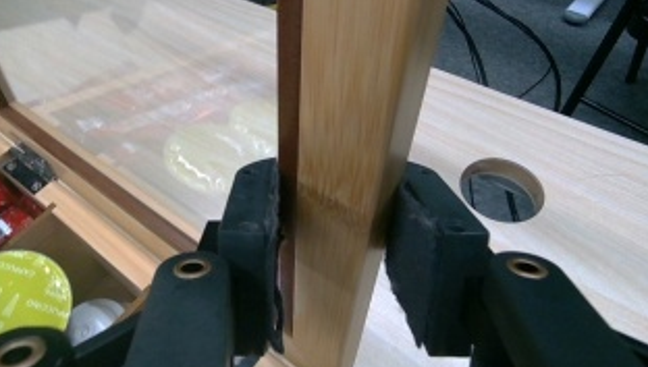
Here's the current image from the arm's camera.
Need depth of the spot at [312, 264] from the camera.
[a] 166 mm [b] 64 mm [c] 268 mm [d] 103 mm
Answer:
[d]
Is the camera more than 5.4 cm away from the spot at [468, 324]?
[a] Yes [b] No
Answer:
[a]
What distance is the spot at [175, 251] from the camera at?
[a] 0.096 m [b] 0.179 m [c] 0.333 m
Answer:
[b]
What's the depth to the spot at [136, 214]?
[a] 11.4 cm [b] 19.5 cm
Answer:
[b]
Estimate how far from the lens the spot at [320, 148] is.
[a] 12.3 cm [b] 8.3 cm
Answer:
[b]
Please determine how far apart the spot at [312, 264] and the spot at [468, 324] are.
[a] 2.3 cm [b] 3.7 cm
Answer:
[b]
